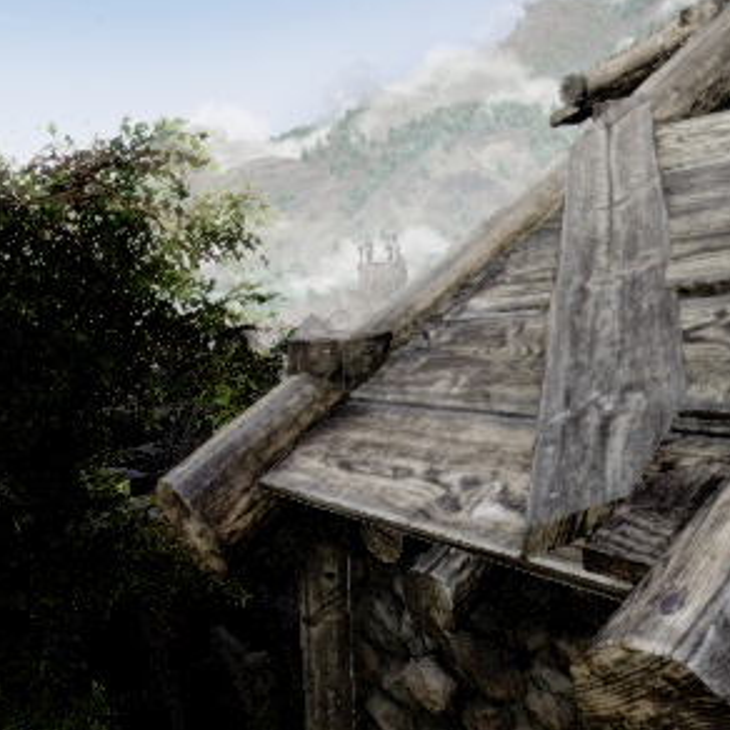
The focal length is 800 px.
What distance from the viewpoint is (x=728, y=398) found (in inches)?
89.9

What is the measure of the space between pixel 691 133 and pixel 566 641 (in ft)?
9.40

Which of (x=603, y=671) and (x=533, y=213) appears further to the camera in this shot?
(x=533, y=213)

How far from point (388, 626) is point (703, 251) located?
86.0 inches

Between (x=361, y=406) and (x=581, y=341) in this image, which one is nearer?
(x=581, y=341)

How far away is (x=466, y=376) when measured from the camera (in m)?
3.32

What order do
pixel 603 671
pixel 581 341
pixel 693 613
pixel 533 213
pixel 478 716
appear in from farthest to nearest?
pixel 533 213
pixel 478 716
pixel 581 341
pixel 603 671
pixel 693 613

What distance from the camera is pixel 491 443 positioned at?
2775mm

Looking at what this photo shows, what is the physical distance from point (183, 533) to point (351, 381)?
3.56ft

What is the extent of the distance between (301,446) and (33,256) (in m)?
4.36

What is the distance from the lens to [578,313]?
298 centimetres

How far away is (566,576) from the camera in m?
2.07

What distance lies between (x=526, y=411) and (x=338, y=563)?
157 centimetres

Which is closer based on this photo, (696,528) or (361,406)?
(696,528)

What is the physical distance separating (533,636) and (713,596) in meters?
1.60

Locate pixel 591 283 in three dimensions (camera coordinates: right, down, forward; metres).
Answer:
(0.88, -0.31, 3.15)

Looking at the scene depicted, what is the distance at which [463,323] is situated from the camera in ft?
12.5

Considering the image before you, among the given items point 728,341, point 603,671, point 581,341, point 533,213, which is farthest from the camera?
point 533,213

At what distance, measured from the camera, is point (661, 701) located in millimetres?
1556

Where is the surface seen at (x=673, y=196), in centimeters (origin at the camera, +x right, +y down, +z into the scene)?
(144, -78, 381)

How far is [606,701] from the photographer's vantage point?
1.72 m

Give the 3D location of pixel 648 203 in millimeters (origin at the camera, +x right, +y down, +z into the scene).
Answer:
(1268, -713, 3638)

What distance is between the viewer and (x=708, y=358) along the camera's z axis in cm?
249
